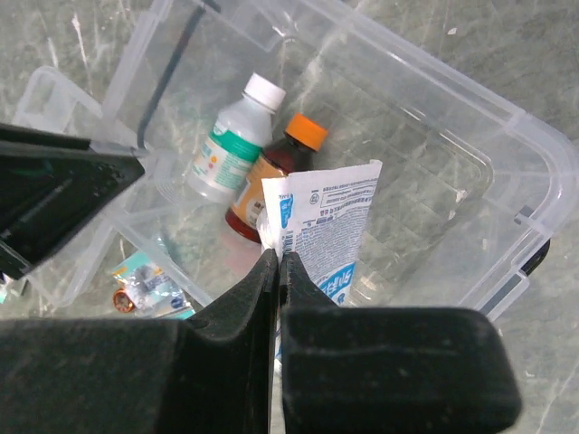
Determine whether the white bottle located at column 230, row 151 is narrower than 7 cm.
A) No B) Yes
B
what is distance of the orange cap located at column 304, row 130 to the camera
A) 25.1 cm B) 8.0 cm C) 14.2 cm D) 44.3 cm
A
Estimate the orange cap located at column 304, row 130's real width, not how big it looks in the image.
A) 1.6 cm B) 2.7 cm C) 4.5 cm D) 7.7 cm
A
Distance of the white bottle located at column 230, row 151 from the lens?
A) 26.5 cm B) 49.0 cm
A
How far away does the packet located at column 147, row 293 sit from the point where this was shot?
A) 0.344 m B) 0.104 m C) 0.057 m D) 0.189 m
A
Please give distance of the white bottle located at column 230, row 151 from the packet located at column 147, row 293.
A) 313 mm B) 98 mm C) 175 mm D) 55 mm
C
